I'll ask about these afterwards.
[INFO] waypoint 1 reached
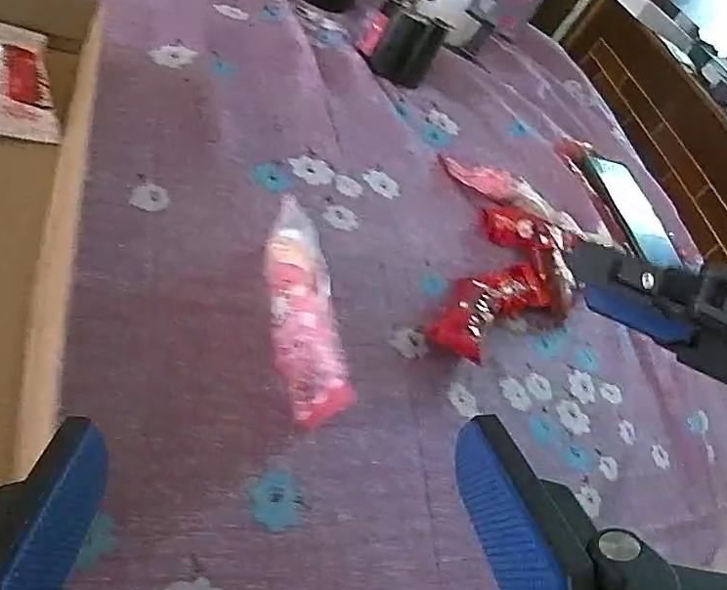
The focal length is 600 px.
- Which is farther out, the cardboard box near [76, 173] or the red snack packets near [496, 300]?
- the red snack packets
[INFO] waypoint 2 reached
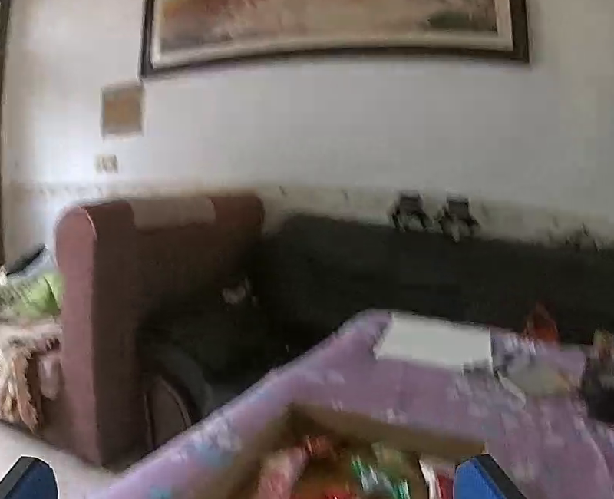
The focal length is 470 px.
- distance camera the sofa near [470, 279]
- approximately 1.619m
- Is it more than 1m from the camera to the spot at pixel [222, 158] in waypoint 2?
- yep
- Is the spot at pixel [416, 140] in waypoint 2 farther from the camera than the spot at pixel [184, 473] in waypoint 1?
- yep
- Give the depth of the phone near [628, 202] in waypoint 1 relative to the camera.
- approximately 0.551m
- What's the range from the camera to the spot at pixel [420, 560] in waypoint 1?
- approximately 0.221m
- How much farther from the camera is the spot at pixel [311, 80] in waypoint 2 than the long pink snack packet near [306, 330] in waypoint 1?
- 1.766m
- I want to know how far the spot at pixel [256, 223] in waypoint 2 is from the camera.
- approximately 2.060m
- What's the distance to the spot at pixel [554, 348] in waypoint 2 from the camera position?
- approximately 0.755m
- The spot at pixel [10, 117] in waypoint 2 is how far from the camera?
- approximately 2.817m
